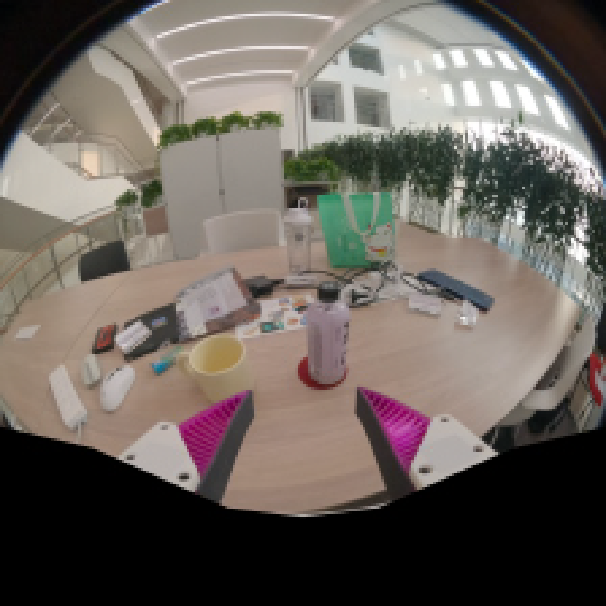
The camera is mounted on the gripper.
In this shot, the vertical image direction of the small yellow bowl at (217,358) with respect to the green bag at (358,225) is down.
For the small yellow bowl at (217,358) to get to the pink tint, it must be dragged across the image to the right.
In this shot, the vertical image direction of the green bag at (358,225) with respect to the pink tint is up.
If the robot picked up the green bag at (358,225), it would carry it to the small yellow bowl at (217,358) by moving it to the left in the frame.
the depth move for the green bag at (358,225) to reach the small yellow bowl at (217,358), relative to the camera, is closer
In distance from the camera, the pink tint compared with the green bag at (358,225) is closer.
